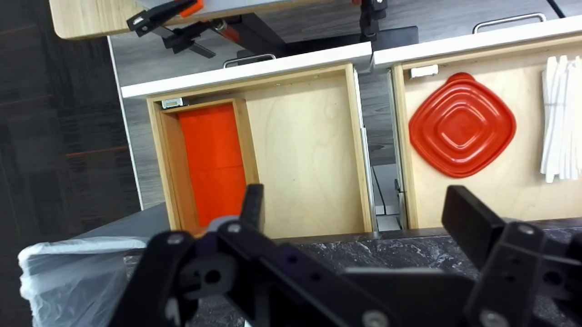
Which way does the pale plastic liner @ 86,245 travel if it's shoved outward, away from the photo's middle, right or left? Left
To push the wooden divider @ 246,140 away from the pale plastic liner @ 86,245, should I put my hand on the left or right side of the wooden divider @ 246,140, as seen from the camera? Left
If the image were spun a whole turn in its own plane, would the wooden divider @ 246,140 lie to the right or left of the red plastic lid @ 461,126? Left
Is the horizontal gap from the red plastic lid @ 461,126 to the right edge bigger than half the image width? No
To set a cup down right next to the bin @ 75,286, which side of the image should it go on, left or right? Left
